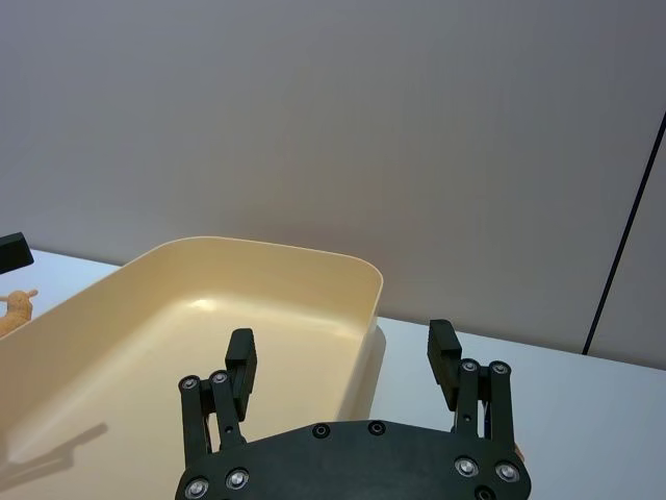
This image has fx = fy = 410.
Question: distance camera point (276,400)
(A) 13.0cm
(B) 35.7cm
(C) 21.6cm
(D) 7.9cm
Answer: B

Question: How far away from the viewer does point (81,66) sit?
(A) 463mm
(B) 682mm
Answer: A

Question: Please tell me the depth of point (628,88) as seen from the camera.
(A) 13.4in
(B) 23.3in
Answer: A

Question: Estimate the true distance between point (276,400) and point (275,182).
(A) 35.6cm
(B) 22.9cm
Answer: B

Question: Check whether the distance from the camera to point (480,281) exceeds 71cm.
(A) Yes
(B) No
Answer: B

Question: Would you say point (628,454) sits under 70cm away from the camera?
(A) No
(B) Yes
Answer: B

